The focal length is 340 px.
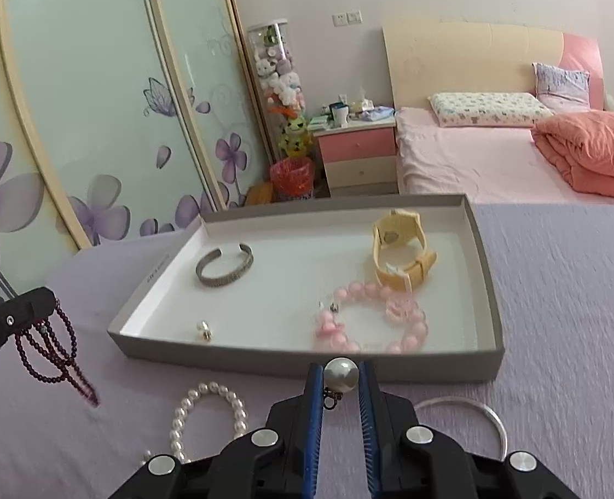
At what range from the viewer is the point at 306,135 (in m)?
2.039

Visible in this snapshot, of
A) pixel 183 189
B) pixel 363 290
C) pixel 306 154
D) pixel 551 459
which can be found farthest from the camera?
pixel 306 154

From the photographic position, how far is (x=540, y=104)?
1422 mm

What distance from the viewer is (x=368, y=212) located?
0.366 m

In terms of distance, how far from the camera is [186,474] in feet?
0.203

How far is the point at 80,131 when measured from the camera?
85.8cm

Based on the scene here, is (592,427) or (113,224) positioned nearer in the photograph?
(592,427)

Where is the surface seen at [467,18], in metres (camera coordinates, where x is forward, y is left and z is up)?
(1.548, -0.917, 1.463)

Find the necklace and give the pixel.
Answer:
(52, 353)

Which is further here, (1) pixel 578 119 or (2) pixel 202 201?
(2) pixel 202 201

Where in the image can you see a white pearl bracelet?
(208,413)

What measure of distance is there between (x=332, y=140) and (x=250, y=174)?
1.747 feet

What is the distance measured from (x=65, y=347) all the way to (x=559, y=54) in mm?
2567

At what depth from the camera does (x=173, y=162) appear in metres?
1.347

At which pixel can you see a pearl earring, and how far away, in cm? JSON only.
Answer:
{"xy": [341, 373], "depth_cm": 11.8}

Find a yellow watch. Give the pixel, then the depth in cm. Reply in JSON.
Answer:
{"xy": [400, 255], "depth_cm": 31.4}

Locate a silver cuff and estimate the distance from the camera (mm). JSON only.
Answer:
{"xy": [225, 267], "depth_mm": 370}

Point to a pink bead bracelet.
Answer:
(370,323)

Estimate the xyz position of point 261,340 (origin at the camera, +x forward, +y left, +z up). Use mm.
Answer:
(267, 38, -73)

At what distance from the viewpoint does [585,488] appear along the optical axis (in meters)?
0.102

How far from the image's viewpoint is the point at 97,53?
879 millimetres

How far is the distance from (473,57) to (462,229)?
1940mm

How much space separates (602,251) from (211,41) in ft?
6.478
